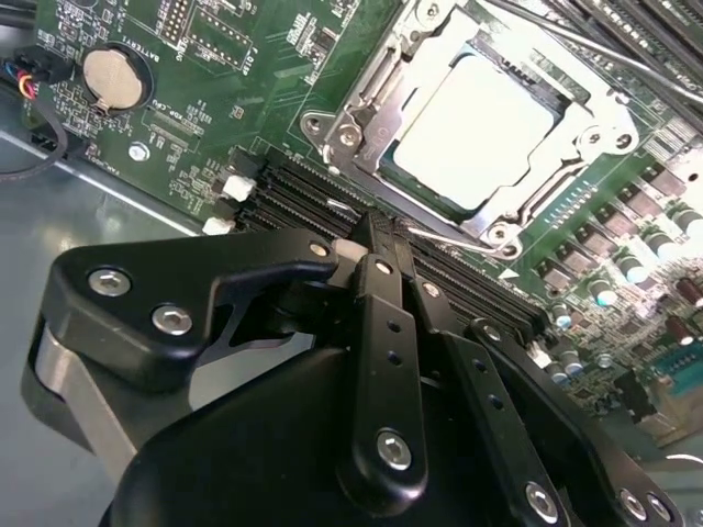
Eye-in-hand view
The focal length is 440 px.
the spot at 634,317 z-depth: 195 mm
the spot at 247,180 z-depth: 154 mm
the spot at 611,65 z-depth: 137 mm
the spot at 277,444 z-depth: 63 mm
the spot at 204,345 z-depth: 70 mm
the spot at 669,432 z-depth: 199 mm
